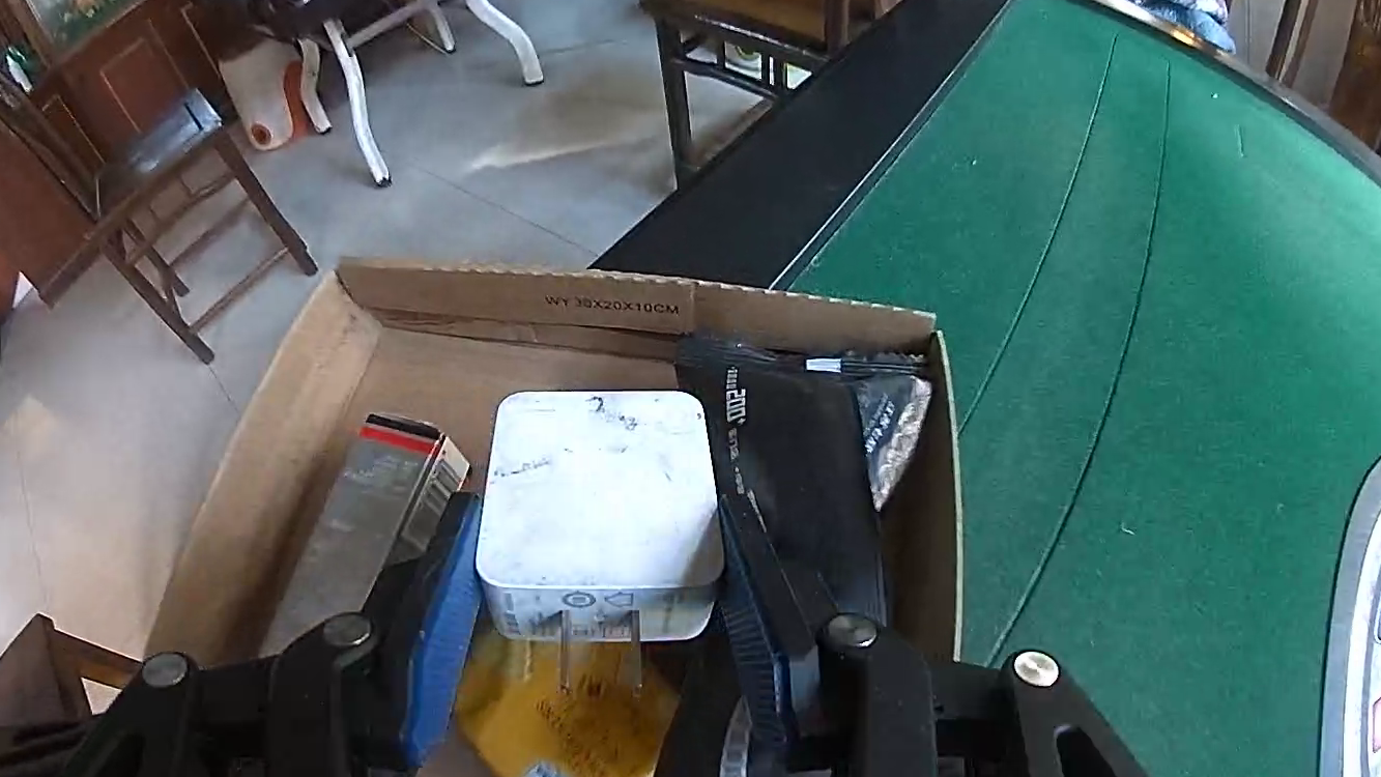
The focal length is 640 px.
Compared to the yellow packet, which way vertically is the black pouch in the image, down or up?
up
What should the robot do to move the black pouch at 788,470 to where the white charger plug at 602,512 is? Give the distances along the camera's left/right, up/down and forward/back.
left 0.040 m, then down 0.002 m, then back 0.024 m
To place the yellow packet at the black pouch, which direction across the image would it travel, left or right?
right
Check this for me: is the white charger plug wider than 0.09 m? Answer yes or no.
no
